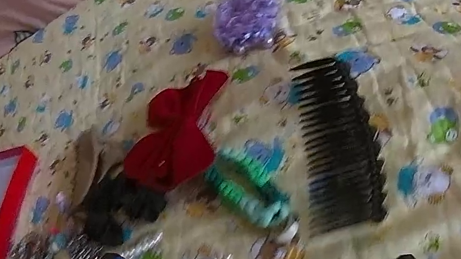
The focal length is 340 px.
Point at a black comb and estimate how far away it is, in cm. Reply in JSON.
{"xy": [342, 150], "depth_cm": 21.2}
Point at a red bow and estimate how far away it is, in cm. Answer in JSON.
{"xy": [167, 158], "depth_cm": 24.0}
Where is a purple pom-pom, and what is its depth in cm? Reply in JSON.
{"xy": [245, 20], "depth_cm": 29.4}
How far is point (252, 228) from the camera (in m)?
0.204
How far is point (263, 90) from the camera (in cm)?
26.9
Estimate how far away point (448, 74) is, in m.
0.213
